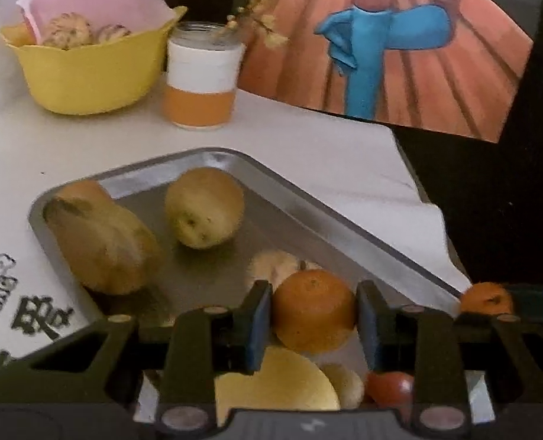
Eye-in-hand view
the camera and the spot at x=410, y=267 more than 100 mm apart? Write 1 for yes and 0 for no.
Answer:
1
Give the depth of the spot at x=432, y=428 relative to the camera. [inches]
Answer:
It's about 2.2 in away.
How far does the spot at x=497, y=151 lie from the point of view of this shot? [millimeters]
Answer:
Close to 863 mm.
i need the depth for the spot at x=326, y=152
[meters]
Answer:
About 0.473 m.
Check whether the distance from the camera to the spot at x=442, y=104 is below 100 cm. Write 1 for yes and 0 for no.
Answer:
1
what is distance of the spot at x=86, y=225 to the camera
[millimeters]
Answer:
I'd say 216 mm.
